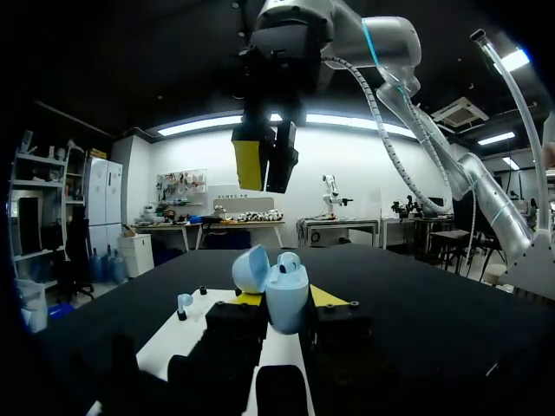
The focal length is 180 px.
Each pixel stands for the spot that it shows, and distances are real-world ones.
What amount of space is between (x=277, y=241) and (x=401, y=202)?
2.33 metres

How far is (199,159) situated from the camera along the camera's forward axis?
9.844 feet

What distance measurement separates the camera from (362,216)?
300.8cm

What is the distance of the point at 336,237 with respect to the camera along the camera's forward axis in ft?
9.98

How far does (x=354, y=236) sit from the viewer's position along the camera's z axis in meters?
3.19

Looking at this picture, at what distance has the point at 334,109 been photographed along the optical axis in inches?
105.92

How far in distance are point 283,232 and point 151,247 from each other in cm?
219.4

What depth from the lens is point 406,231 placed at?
10.610ft

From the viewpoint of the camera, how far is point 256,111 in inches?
4.73

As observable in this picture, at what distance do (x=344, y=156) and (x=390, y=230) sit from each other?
66.96 inches

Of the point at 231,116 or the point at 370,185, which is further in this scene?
the point at 370,185

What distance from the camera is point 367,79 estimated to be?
7.809 feet

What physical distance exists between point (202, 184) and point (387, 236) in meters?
3.60

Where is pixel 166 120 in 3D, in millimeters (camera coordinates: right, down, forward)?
(-2329, -1839, 2505)

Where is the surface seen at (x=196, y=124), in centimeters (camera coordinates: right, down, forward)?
(-160.3, -160.4, 252.6)

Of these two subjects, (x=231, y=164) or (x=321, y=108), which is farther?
(x=231, y=164)

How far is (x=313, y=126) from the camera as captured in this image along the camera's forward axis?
3.16 meters

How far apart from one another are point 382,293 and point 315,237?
2.57 meters

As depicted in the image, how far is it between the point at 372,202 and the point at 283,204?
1.50 metres

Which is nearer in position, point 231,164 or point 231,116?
point 231,116

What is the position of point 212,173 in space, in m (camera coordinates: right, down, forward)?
(-1.406, -0.799, 3.009)
